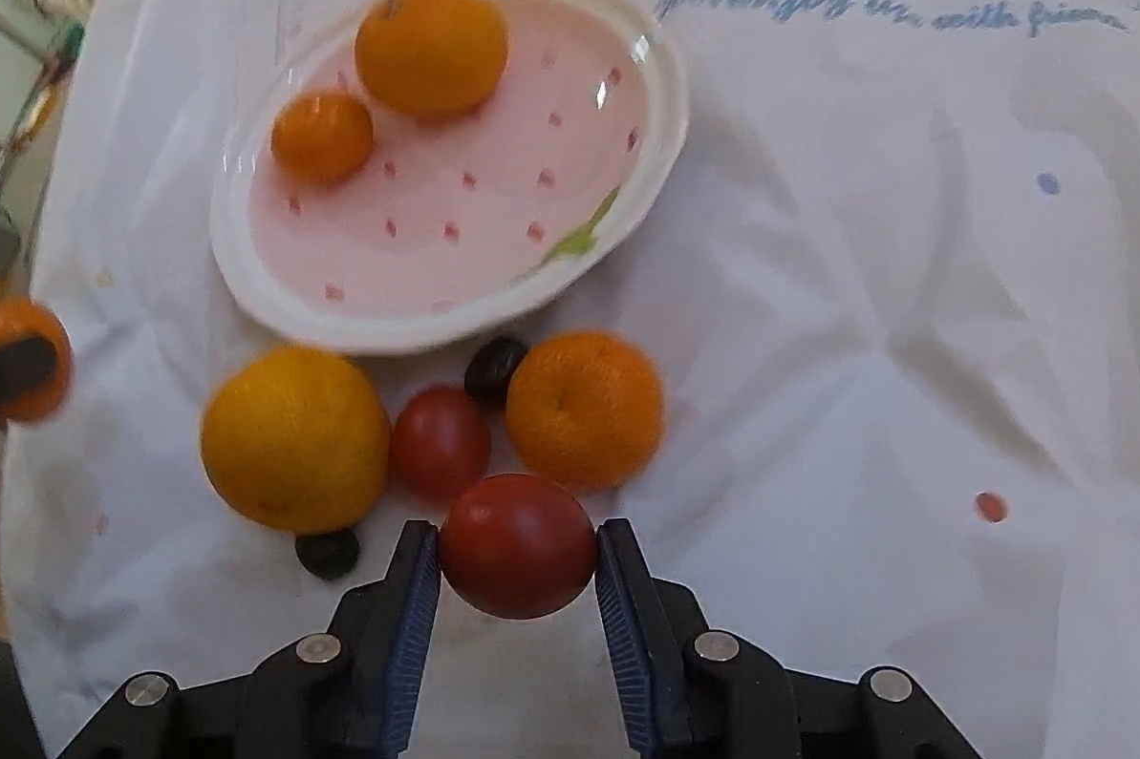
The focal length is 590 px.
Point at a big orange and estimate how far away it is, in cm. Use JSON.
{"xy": [586, 393], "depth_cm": 15.3}
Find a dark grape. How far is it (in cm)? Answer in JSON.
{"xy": [495, 363], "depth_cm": 18.3}
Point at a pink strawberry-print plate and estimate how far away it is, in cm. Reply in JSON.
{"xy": [469, 221], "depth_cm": 21.7}
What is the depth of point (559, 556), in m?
0.106
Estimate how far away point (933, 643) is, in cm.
11.6
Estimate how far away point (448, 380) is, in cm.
19.4
